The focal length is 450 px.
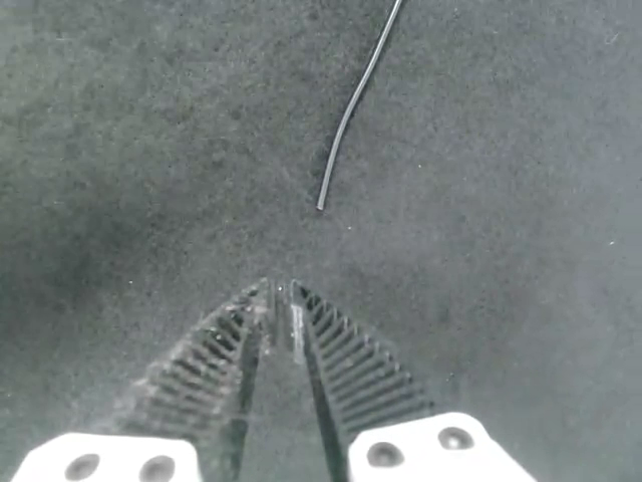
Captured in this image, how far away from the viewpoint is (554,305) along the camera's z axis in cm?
22.8

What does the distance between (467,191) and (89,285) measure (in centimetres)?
16.8

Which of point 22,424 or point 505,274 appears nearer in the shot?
point 22,424

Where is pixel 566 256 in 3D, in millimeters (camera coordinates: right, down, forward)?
(125, 11, 228)

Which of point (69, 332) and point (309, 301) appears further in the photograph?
point (69, 332)

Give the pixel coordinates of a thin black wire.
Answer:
(350, 110)

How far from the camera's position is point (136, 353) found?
7.23 inches

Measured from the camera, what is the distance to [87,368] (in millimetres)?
180

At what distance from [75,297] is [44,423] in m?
0.051

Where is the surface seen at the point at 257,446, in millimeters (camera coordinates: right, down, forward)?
(-25, 92, 198)

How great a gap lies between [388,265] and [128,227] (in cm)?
11.1

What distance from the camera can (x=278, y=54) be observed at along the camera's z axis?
18.9cm

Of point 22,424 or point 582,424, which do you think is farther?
point 582,424

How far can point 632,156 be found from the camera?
9.18 inches

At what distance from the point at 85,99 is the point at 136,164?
0.030 meters

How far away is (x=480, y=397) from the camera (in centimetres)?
22.2

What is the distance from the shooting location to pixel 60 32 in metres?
0.170

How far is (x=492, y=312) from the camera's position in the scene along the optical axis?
0.722ft
